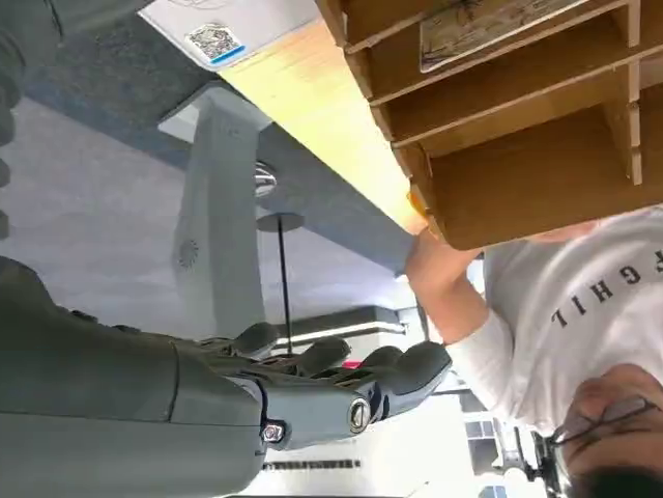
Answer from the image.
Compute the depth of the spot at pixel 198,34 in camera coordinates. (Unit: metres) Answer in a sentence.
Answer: It's 0.22 m away.
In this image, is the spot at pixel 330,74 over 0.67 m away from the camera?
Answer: No.
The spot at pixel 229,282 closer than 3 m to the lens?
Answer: Yes.
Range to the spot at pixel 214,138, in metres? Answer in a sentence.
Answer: It's roughly 1.37 m from the lens.
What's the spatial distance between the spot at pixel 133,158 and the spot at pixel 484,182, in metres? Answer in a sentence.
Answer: The distance is about 1.69 m.
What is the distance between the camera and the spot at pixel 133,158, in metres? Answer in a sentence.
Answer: It's about 1.69 m away.
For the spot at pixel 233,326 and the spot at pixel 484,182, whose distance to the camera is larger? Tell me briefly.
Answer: The spot at pixel 233,326.
